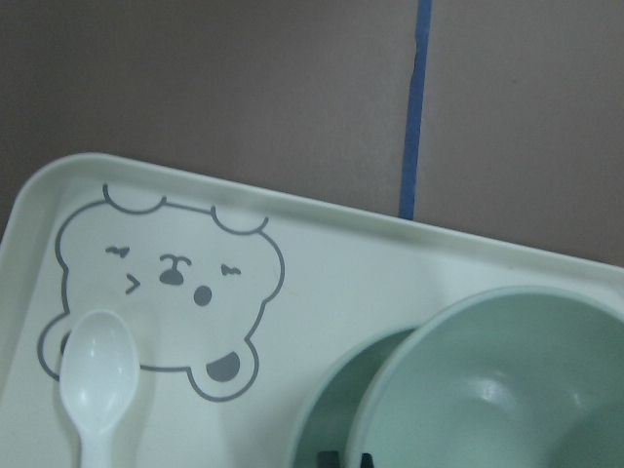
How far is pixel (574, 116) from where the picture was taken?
It's roughly 13 in from the lens.

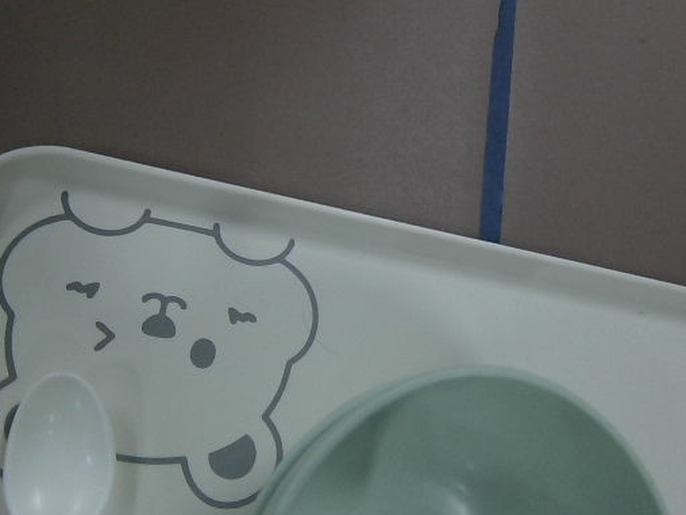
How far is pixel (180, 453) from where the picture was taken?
It's roughly 8 in from the lens.

